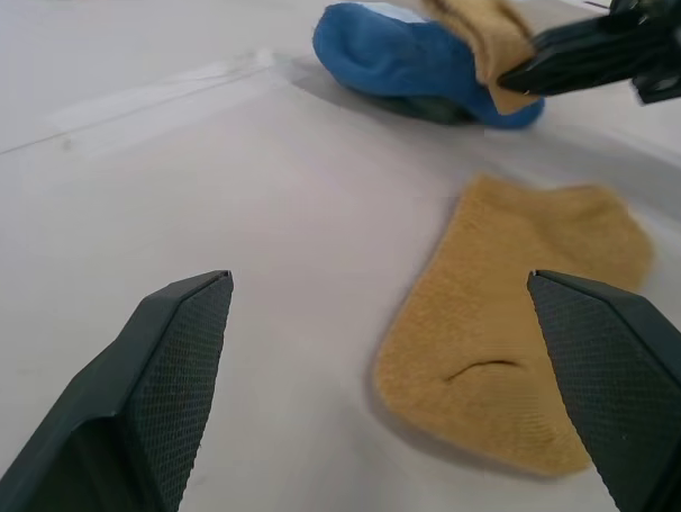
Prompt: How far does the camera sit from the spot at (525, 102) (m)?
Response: It's 0.28 metres away.

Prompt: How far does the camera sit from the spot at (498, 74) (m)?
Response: It's 0.27 metres away.

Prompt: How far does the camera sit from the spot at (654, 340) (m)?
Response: It's 0.07 metres away.

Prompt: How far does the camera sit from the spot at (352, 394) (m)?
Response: It's 0.14 metres away.

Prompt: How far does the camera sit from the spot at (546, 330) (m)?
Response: It's 0.10 metres away.

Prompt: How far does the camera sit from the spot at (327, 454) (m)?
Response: It's 0.13 metres away.

